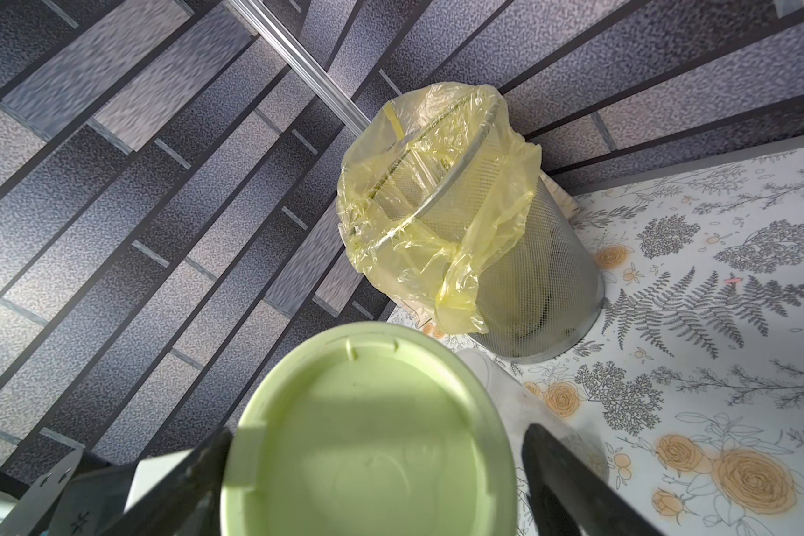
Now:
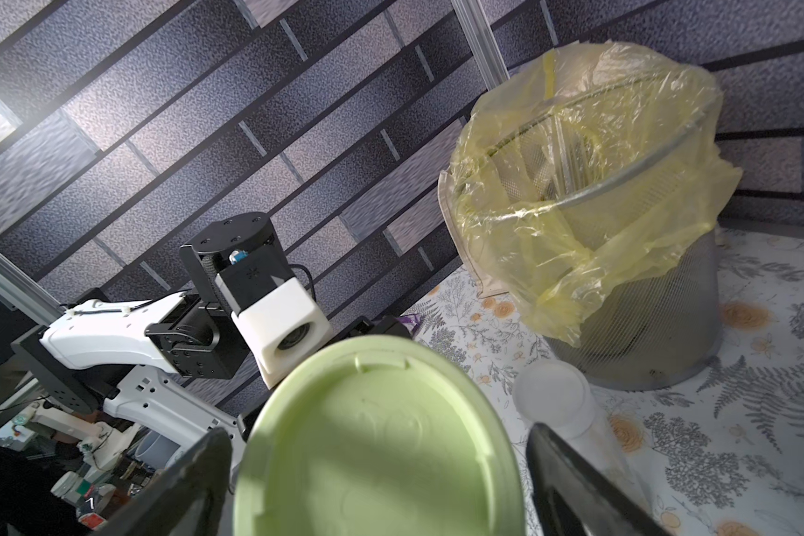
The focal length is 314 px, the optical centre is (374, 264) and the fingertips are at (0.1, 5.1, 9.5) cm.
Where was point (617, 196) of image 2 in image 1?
[456, 192]
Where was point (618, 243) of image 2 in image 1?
[472, 230]
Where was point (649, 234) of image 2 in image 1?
[492, 214]
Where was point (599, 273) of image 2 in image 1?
[467, 259]
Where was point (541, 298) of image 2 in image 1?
[437, 299]
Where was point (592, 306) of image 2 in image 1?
[473, 290]
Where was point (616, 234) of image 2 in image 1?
[471, 223]
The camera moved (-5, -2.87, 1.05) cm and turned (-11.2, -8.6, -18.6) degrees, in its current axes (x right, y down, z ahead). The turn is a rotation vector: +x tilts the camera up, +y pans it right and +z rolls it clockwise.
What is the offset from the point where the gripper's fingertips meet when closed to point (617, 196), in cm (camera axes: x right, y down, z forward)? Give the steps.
Match in image 1: (456, 192)
Lens distortion: small
Without the rotation = (456, 192) rotated by (11.2, 8.6, 18.6) degrees = (547, 161)
Shift in x = 547 - 617 = -70 px
Pixels from centre = 547 - 374 = 173 px
Depth = (focal length * move right - pixels from centre * move ahead) / shift = (314 * (-5) - 173 * 1.05) / (-70) = (-1570 - 181.65) / (-70) = -1751.65 / (-70) = 25.0 cm
Right of the camera: about 19.4 cm
Down from the camera: about -5.1 cm
From the fingertips = (right, down, depth) - fingertips = (19.4, -5.1, 25.0) - (0.1, 5.1, 9.5) = (19.3, -10.2, 15.5) cm
Would closing now pinch that exact spot? no
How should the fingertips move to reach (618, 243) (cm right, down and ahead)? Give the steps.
Match in image 1: (472, 230)
Lens distortion: small
Without the rotation = (472, 230) rotated by (11.2, 8.6, 18.6) degrees = (547, 208)
Shift in x = 547 - 618 = -71 px
Pixels from centre = 547 - 374 = 173 px
Depth = (focal length * move right - pixels from centre * move ahead) / shift = (314 * (-5) - 173 * 1.05) / (-71) = (-1570 - 181.65) / (-71) = -1751.65 / (-71) = 24.7 cm
Right of the camera = (x - centre x) * depth / focal length = (618 - 374) * 24.7 / 314 = 19.2 cm
Down from the camera = (y - centre y) * depth / focal length = (243 - 264) * 24.7 / 314 = -1.7 cm
From the fingertips = (right, down, depth) - fingertips = (19.2, -1.7, 24.7) - (0.1, 5.1, 9.5) = (19.1, -6.8, 15.2) cm
Would closing now pinch that exact spot? no
